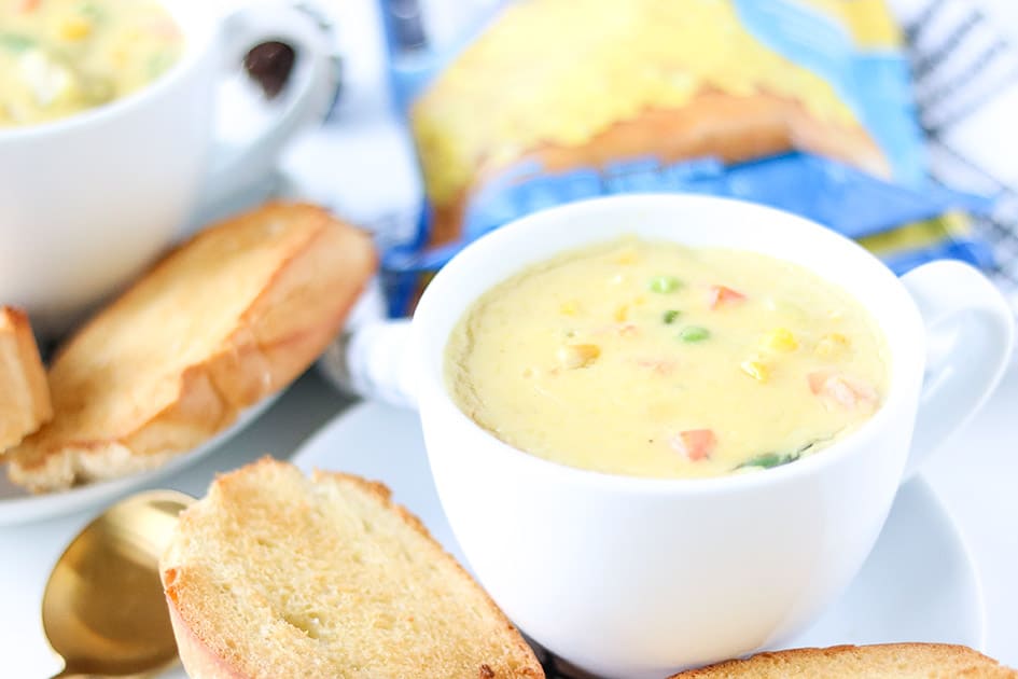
Estimate how far the rim of mug located at (633, 482) lies from the slice of toasted bread located at (197, 343) in the physical scene. [cm] Digits only.
18.7

what depth is the mug handle located at (963, 350) at
[cm] Digits only.
42.9

Depth-wise, the slice of toasted bread located at (197, 343) or the rim of mug located at (633, 482): which comes first?
rim of mug

I'd like the distance from the camera to the spot at pixel (101, 261). [cm] Digits only.
54.2

